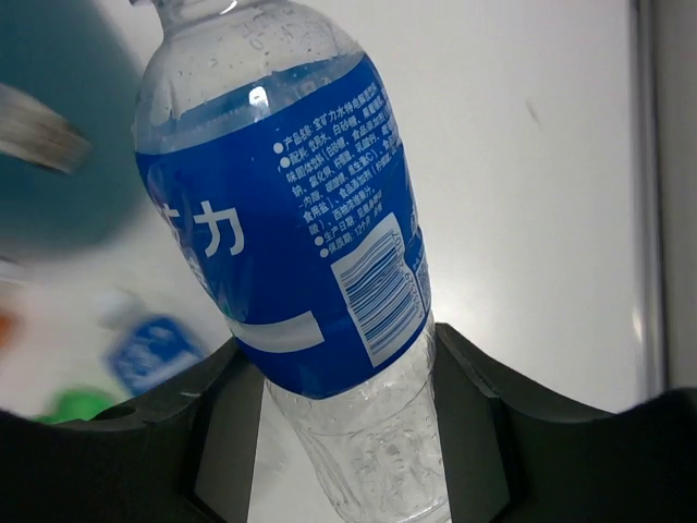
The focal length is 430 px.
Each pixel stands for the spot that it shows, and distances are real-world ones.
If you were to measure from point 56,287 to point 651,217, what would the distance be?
59.1 centimetres

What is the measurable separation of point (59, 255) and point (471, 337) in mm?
404

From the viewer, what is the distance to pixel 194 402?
8.1cm

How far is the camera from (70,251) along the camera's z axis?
40.9cm

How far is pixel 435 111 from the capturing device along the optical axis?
44.3 centimetres

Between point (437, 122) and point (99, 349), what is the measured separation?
0.40m

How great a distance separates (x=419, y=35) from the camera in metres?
0.46

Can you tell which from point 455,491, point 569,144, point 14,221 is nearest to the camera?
point 455,491

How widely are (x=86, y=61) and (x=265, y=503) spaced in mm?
436

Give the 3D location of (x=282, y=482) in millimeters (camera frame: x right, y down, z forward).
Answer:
(-64, 195, 380)

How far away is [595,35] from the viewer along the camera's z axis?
460mm

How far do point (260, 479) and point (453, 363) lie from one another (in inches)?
13.35

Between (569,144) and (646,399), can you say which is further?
(569,144)

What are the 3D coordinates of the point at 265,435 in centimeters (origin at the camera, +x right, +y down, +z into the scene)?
(-8.0, 15.5, 38.6)

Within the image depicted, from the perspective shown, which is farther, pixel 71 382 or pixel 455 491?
pixel 71 382

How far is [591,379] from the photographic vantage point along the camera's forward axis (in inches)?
15.77

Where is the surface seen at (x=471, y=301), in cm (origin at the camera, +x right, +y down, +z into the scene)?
(11.2, 3.5, 41.1)

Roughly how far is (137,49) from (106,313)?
0.25 m

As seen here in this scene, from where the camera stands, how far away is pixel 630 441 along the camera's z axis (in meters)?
0.04

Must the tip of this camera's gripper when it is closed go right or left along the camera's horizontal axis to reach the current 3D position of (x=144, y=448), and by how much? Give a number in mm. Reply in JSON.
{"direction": "left", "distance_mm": 27}

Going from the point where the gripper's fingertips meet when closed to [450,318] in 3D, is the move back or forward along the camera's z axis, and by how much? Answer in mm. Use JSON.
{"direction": "forward", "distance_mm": 259}

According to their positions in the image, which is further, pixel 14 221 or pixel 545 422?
pixel 14 221

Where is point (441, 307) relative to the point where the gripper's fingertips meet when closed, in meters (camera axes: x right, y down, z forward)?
(0.086, 0.018, 0.260)

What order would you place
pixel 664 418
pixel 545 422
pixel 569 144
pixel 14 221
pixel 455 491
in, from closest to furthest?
1. pixel 664 418
2. pixel 545 422
3. pixel 455 491
4. pixel 14 221
5. pixel 569 144

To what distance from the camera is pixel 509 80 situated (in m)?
0.45

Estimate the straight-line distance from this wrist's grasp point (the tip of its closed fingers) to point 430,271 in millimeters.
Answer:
277

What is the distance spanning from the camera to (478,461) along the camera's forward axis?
88 mm
